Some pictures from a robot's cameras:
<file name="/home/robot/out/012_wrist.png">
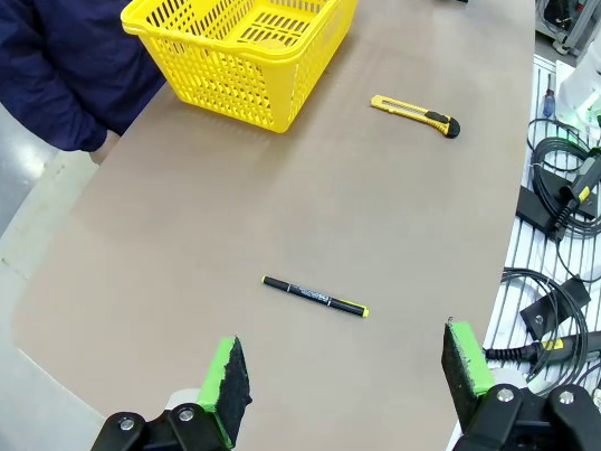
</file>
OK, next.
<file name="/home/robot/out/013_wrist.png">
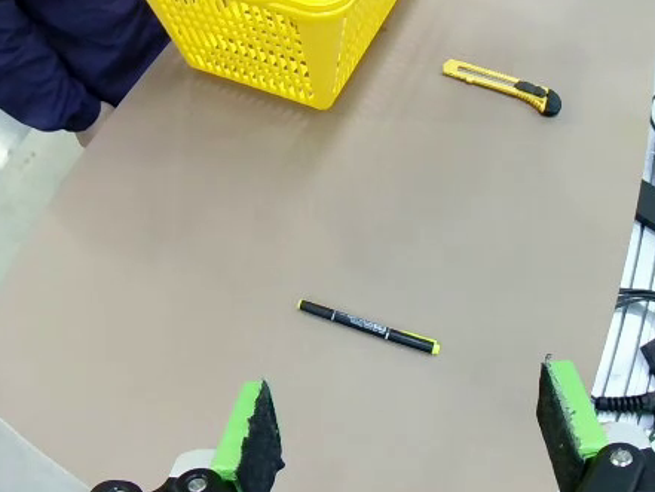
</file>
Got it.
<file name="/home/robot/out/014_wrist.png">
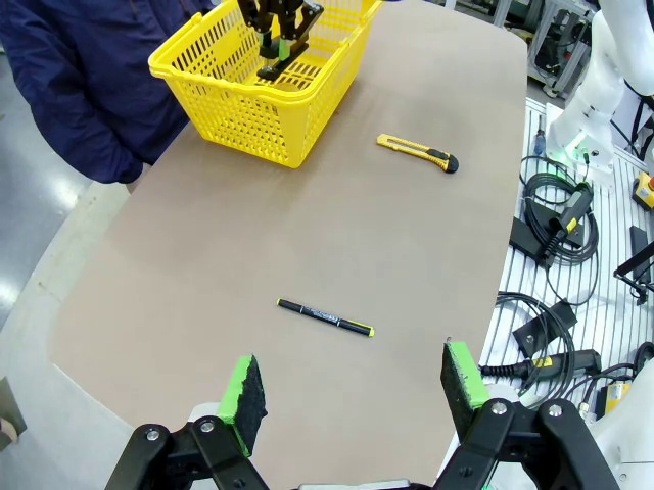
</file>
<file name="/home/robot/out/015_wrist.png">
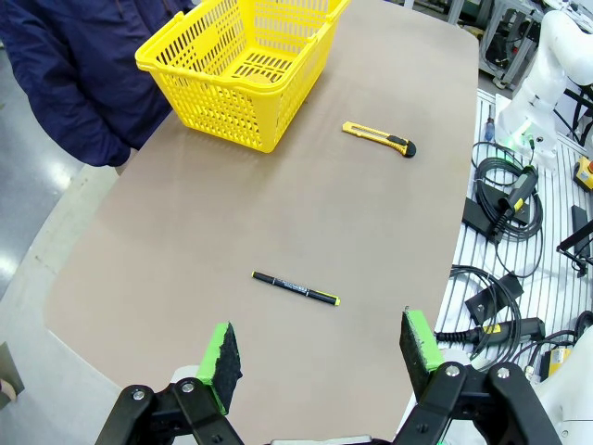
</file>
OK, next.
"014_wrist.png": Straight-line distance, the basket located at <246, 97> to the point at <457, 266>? 37.5 cm.
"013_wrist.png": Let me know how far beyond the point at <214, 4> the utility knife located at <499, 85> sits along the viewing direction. 13.6 cm.
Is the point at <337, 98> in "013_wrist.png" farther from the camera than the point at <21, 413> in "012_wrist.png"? No.
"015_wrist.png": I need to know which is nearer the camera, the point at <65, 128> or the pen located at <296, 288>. The pen located at <296, 288>.
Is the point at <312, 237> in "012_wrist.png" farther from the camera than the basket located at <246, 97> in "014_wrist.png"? Yes.
